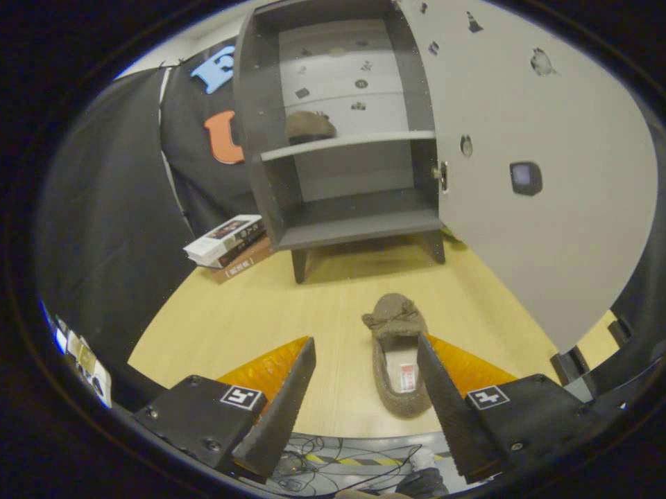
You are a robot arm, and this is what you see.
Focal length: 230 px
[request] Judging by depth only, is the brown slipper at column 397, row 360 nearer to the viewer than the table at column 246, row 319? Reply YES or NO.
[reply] YES
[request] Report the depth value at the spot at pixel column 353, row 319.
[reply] Roughly 396 mm.
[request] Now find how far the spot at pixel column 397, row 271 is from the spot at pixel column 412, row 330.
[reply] Somewhere around 249 mm.
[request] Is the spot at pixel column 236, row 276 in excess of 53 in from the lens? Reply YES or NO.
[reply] NO
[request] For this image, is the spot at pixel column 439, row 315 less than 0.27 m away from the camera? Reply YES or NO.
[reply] NO
